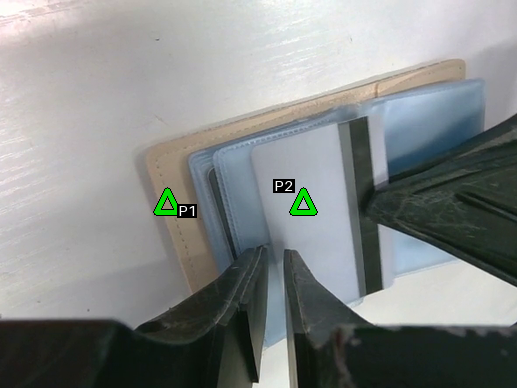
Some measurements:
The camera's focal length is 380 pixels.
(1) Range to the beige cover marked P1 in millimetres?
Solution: 137 mm
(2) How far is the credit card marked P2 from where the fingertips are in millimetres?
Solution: 26 mm
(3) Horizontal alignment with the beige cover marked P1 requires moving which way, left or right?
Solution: left
